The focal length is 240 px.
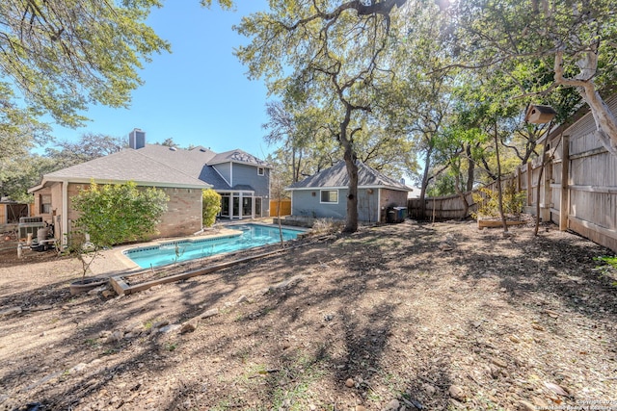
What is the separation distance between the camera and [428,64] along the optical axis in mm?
6629

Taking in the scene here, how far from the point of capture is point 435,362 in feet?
6.30

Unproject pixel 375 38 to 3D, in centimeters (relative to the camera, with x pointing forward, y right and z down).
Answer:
(898, 254, -632)

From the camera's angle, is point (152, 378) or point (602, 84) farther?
point (602, 84)

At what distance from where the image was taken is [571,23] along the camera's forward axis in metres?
3.99

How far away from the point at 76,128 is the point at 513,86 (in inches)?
586

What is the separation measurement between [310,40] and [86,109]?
8559 mm

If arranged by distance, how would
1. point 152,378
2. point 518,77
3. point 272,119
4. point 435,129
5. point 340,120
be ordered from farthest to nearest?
1. point 272,119
2. point 435,129
3. point 340,120
4. point 518,77
5. point 152,378

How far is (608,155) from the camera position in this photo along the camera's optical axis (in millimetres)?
4102

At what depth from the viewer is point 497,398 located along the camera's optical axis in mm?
1542

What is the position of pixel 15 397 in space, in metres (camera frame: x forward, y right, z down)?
(1.97, -2.44, 1.60)

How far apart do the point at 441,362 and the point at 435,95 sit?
42.2ft

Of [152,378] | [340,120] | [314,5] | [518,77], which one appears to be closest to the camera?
[152,378]

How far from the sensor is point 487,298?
2.98 metres

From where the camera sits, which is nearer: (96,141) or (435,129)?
(435,129)

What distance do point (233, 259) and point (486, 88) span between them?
351 inches

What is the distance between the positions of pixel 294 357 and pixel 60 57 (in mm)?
10060

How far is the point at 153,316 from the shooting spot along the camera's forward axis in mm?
3570

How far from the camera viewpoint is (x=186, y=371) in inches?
83.4

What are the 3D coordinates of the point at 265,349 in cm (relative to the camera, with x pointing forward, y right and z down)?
(234, -42, 143)

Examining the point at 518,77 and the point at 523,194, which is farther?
the point at 523,194

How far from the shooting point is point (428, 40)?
18.7 feet

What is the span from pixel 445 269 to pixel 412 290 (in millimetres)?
1245
